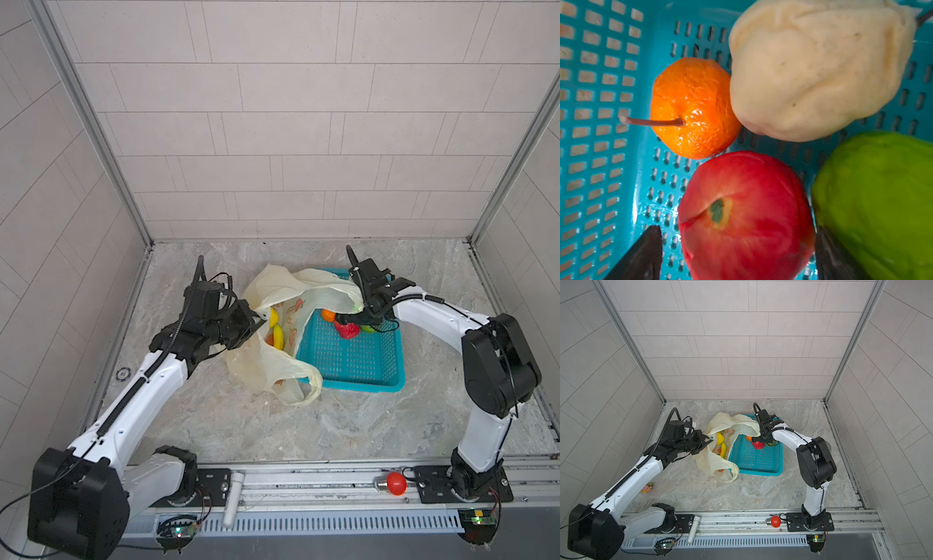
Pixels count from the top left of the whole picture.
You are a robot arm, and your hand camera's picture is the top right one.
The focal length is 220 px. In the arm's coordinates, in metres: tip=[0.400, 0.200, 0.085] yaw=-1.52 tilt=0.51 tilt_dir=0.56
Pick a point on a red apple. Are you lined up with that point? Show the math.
Red apple: at (742, 225)
Going straight down, the gripper lands at: (738, 236)
Error right in the picture ≈ 0.003 m
Error up in the picture ≈ 0.007 m
Picture right, in the arm's axes = (cos(yaw), sin(yaw)) = (cos(-1.52), sin(-1.52)) = (0.051, -0.999)
Picture up, in the arm's axes = (-sin(yaw), cos(yaw)) = (0.999, 0.051)
Move = error right * picture right + error up * picture up = 0.003 * (0.051, -0.999) + 0.007 * (0.999, 0.051) = (0.007, -0.003) m
Target = tip + move = (0.400, 0.200) + (0.007, -0.003) = (0.407, 0.197) m
Distance to move = sqrt(0.007^2 + (-0.003)^2) = 0.008 m
Lined up (within 0.02 m)? 0.008 < 0.02, so yes
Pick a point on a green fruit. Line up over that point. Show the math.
Green fruit: at (915, 214)
Going straight down, the gripper lands at: (738, 236)
Error right in the picture ≈ 0.062 m
Error up in the picture ≈ 0.019 m
Picture right, in the arm's axes = (cos(yaw), sin(yaw)) = (cos(-1.52), sin(-1.52)) = (0.051, -0.999)
Picture up, in the arm's axes = (-sin(yaw), cos(yaw)) = (0.999, 0.051)
Move = error right * picture right + error up * picture up = 0.062 * (0.051, -0.999) + 0.019 * (0.999, 0.051) = (0.022, -0.061) m
Target = tip + move = (0.400, 0.200) + (0.022, -0.061) = (0.422, 0.139) m
Distance to move = sqrt(0.022^2 + (-0.061)^2) = 0.065 m
Already lined up (within 0.02 m)? 0.065 >= 0.02, so no
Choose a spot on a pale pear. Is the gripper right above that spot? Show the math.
Pale pear: at (811, 62)
Going straight down, the gripper lands at: (738, 236)
Error right in the picture ≈ 0.029 m
Error up in the picture ≈ 0.067 m
Picture right, in the arm's axes = (cos(yaw), sin(yaw)) = (cos(-1.52), sin(-1.52)) = (0.051, -0.999)
Picture up, in the arm's axes = (-sin(yaw), cos(yaw)) = (0.999, 0.051)
Move = error right * picture right + error up * picture up = 0.029 * (0.051, -0.999) + 0.067 * (0.999, 0.051) = (0.068, -0.026) m
Target = tip + move = (0.400, 0.200) + (0.068, -0.026) = (0.468, 0.174) m
Distance to move = sqrt(0.068^2 + (-0.026)^2) = 0.073 m
Lined up (within 0.02 m)? 0.073 >= 0.02, so no
